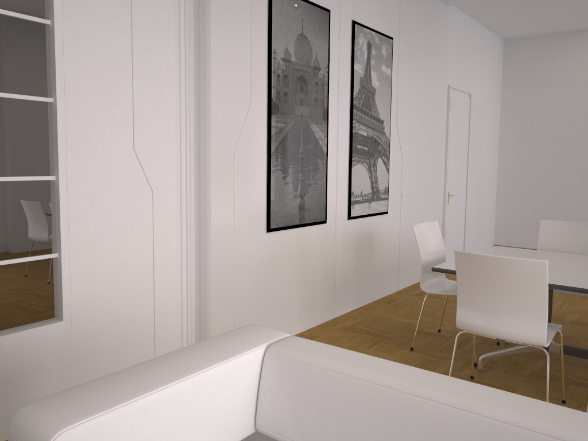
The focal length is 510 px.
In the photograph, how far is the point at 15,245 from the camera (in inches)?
101

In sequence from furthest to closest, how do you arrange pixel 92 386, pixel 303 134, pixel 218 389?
pixel 303 134 > pixel 218 389 > pixel 92 386

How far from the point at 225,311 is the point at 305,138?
1.50 meters

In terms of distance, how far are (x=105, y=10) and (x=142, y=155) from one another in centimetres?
82

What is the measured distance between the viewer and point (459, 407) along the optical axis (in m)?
1.16

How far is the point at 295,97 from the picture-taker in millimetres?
3911

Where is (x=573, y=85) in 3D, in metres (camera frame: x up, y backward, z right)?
(1.97, -8.04, 4.42)

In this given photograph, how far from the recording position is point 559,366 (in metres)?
3.55

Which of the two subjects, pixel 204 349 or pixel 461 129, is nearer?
pixel 204 349

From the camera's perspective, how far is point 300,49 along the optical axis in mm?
3914

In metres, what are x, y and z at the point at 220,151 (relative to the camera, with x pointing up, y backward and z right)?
(0.38, -3.34, -0.48)

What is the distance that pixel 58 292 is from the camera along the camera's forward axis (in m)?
2.75

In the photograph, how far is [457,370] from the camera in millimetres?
3471

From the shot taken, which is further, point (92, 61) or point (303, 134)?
point (303, 134)

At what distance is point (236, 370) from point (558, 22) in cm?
796

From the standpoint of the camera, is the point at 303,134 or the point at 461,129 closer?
the point at 303,134

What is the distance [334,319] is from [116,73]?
278 centimetres

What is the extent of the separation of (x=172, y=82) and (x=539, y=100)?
7.11 metres

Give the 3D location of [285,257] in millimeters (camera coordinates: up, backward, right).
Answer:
(-372, -3970, -65)

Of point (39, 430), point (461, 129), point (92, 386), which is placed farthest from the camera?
point (461, 129)

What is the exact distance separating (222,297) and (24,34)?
1.92m

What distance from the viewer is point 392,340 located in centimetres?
403

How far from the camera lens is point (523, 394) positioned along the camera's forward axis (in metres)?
3.12
